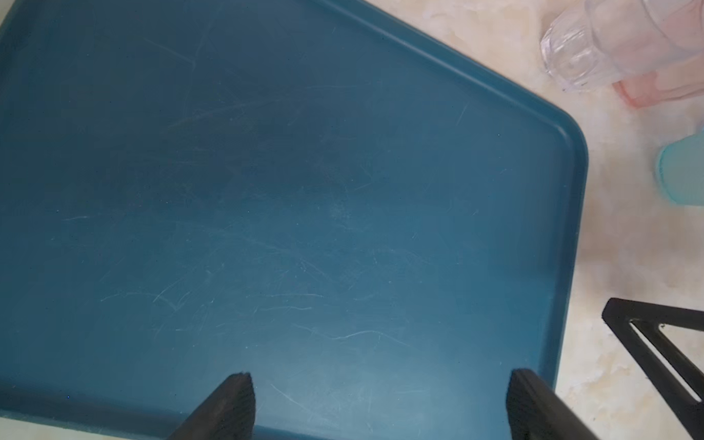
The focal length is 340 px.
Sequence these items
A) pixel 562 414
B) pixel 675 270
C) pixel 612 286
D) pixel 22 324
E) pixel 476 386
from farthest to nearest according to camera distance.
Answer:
pixel 675 270, pixel 612 286, pixel 476 386, pixel 22 324, pixel 562 414

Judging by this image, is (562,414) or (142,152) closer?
(562,414)

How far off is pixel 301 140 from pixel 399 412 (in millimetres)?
176

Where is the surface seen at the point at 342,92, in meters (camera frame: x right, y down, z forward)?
(-0.005, -0.083, 0.235)

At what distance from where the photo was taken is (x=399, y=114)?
0.796 ft

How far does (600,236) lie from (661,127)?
0.453 feet

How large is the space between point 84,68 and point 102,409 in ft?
0.562

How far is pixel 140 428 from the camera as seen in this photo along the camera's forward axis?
195 mm

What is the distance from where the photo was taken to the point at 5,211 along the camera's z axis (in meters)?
0.188

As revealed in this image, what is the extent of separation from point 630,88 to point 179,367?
405 mm

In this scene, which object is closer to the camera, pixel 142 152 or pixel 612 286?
pixel 142 152

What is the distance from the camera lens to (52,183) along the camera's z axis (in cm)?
19.2

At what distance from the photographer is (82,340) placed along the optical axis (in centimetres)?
19.1

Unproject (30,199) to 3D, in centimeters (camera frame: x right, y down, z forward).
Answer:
(-16.4, -1.1, 19.0)

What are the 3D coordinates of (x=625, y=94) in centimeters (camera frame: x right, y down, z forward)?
(25.8, -11.1, 29.7)

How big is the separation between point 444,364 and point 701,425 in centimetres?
13.1

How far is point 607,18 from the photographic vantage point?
0.217 m

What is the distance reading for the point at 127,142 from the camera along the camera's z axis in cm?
20.1

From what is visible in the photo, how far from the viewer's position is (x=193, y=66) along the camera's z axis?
21.5 centimetres

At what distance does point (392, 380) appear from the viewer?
0.228m

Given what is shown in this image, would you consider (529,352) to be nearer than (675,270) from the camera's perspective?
Yes

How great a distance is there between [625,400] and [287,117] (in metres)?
0.342

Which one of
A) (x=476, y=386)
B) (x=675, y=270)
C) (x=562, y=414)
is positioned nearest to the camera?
(x=562, y=414)
